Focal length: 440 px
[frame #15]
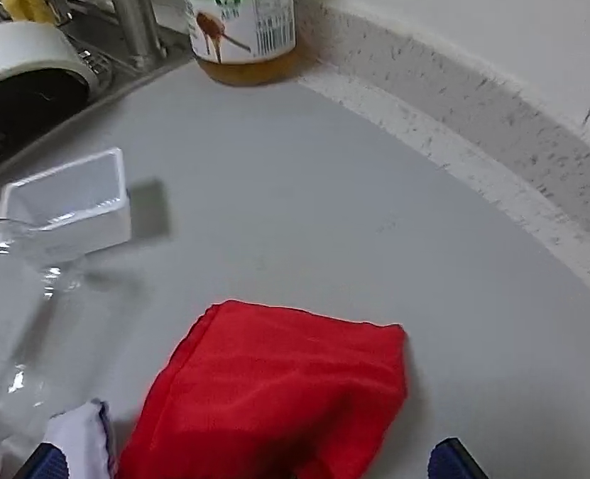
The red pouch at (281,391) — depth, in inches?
4.9 inches

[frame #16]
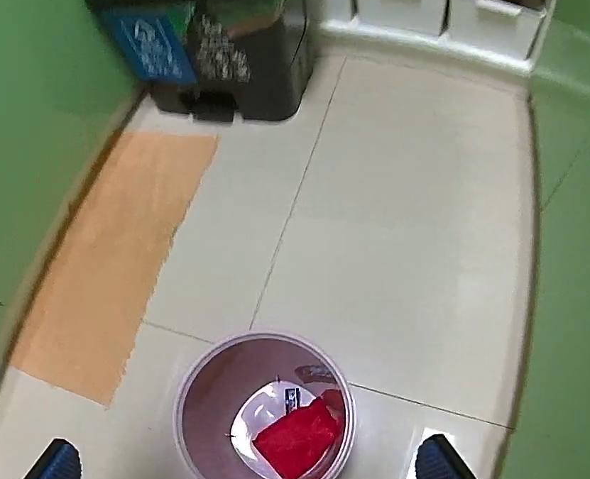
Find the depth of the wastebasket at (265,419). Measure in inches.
23.9 inches

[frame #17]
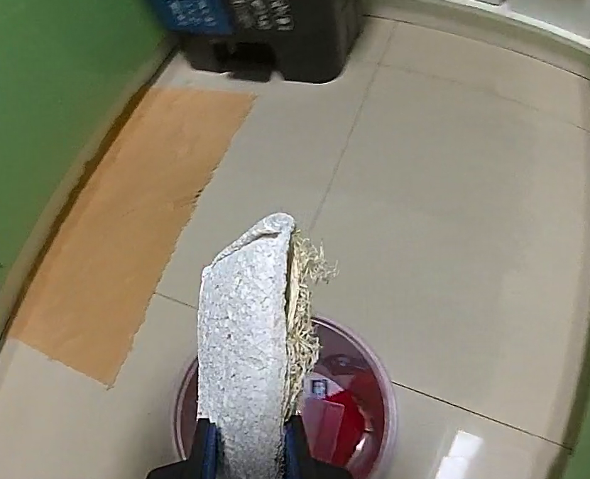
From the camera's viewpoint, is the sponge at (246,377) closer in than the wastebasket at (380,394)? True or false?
True

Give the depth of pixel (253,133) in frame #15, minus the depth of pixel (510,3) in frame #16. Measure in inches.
-18.6 inches

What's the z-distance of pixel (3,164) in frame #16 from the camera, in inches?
25.8 inches

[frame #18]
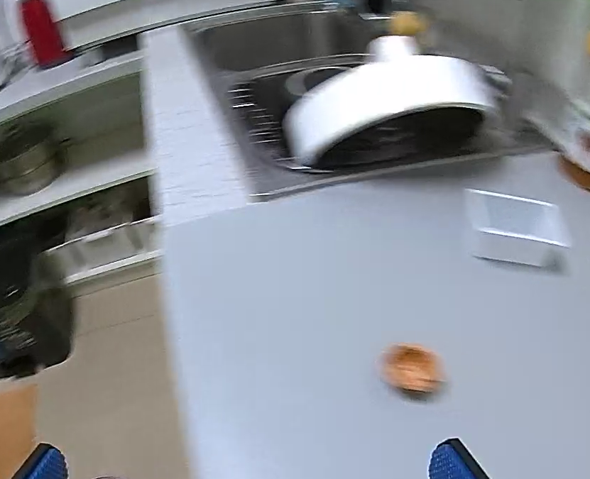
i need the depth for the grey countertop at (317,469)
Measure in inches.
9.2 inches

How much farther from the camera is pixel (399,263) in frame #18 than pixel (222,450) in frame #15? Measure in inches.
9.6 inches

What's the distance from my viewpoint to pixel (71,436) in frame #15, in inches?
5.7 inches

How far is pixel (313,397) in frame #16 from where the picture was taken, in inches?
24.4 inches

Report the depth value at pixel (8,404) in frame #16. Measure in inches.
27.0 inches

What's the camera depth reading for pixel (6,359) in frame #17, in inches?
25.8 inches

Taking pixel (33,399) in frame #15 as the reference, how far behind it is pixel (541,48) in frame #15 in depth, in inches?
1.4 inches

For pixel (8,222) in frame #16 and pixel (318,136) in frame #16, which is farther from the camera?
Pixel (318,136) in frame #16

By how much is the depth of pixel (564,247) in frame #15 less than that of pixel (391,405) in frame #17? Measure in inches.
4.0 inches

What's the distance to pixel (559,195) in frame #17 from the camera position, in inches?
25.6 inches

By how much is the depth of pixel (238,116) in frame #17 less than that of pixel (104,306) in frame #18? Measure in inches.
22.7 inches

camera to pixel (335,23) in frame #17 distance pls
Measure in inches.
28.6 inches

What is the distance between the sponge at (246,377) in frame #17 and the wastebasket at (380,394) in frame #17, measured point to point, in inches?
10.9 inches

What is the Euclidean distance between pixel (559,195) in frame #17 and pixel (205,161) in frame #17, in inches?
24.7 inches

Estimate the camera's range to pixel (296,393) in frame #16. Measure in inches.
24.4 inches

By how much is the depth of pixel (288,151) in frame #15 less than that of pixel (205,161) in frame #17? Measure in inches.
19.1 inches

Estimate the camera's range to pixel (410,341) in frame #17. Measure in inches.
22.7 inches

